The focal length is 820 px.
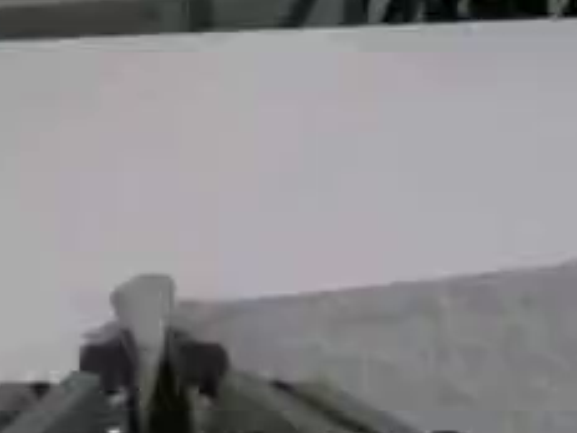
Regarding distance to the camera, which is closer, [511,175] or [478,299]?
[478,299]

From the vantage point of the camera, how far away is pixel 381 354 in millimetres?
250

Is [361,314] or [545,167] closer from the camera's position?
[361,314]

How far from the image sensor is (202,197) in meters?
0.308

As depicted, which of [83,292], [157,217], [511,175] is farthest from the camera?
[511,175]

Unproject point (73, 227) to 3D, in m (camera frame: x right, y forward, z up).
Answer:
(-0.076, 0.282, -0.004)

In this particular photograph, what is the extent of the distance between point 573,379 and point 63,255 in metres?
0.155

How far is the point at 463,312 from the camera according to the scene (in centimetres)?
27.3

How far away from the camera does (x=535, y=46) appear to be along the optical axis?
0.473 metres

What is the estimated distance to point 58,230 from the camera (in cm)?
27.9

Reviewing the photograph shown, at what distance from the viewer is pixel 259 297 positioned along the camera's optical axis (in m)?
0.264

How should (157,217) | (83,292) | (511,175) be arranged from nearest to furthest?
(83,292)
(157,217)
(511,175)

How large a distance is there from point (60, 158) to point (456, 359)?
165 mm

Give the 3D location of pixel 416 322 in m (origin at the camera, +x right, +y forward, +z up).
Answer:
(0.037, 0.266, -0.032)

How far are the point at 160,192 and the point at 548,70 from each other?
233mm

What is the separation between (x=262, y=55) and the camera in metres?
0.431

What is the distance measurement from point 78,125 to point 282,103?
0.314ft

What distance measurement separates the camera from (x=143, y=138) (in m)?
0.342

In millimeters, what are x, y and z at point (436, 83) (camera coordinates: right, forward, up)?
(69, 420, 65)

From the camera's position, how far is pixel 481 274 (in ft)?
0.952

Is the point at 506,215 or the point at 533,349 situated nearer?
the point at 533,349

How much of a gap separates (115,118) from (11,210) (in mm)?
84

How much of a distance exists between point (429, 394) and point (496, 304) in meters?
0.051
